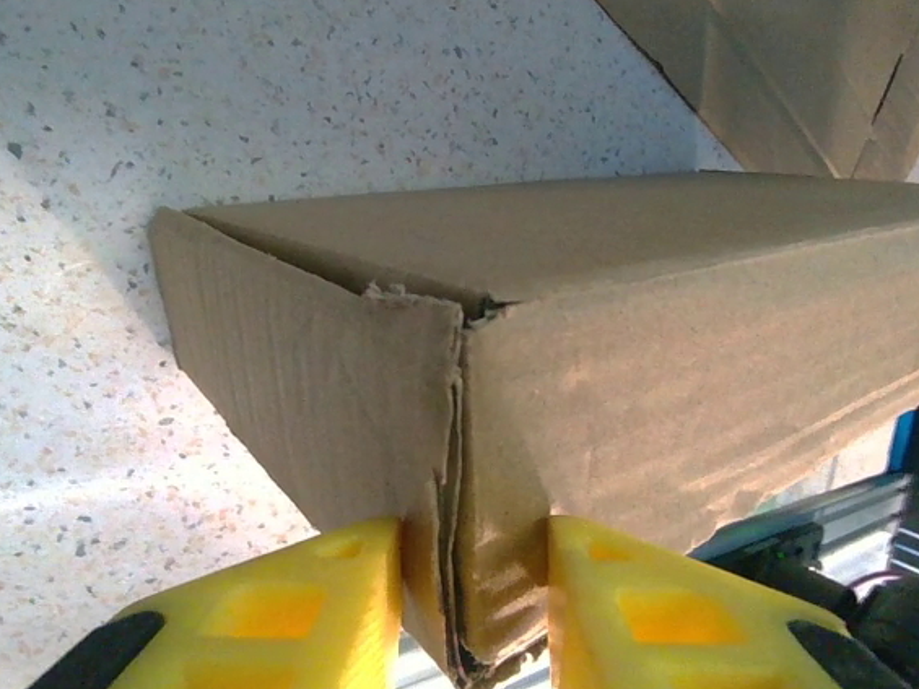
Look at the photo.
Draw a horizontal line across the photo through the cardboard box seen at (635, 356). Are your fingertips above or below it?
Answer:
In the photo, the fingertips are below the cardboard box seen at (635, 356).
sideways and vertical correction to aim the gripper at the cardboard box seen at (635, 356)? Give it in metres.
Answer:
0.025 m right and 0.024 m up should do it.
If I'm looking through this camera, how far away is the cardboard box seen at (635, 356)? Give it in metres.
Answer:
0.097 m, roughly.
